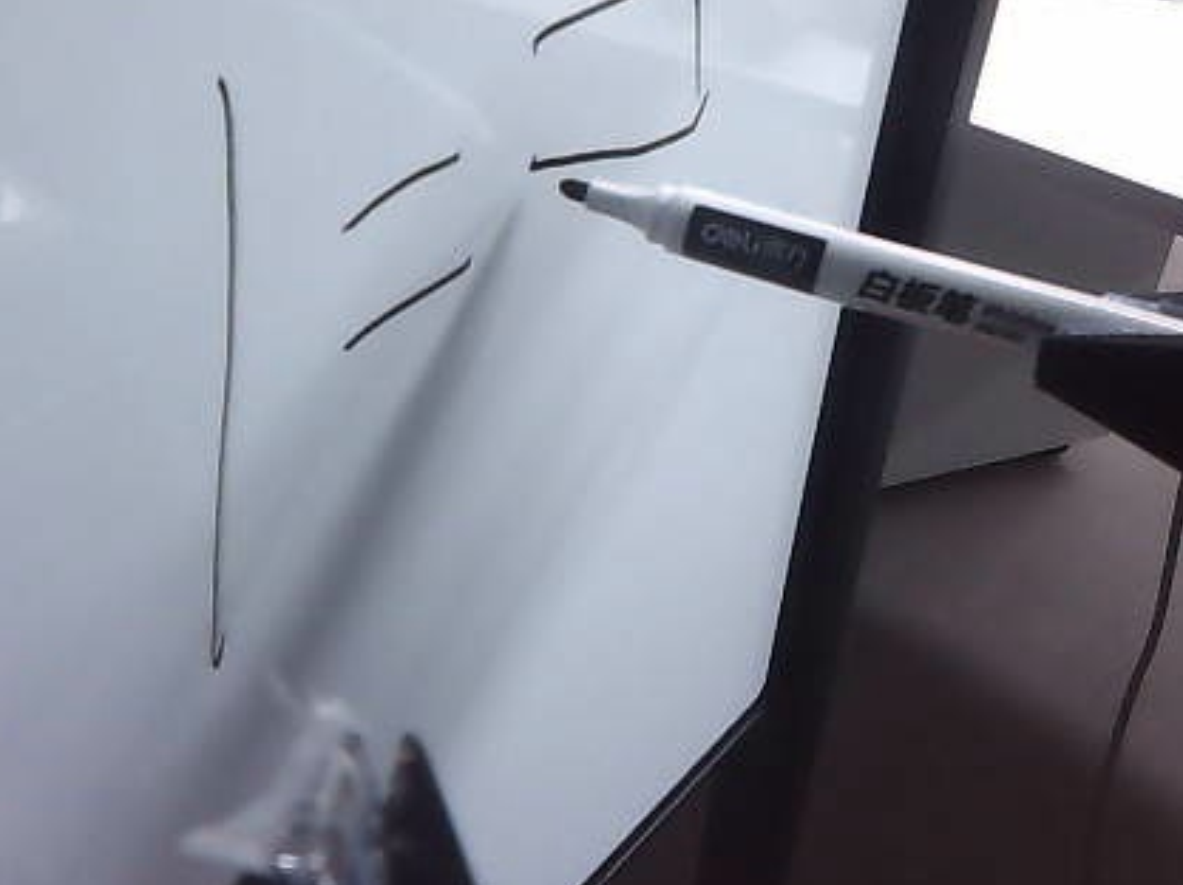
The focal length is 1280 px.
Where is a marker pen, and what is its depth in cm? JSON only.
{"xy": [866, 273], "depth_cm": 26.1}
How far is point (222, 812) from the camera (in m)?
0.292
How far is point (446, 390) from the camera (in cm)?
29.7
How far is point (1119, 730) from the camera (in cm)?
137.1
